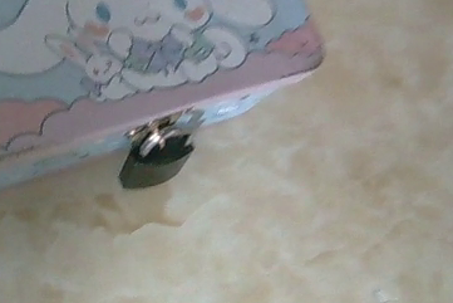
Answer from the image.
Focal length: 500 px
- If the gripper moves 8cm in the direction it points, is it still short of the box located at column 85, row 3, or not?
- yes
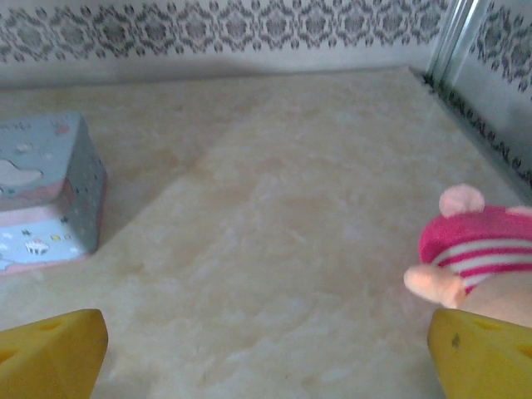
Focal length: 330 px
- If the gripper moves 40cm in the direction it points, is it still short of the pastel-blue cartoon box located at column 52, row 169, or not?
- no
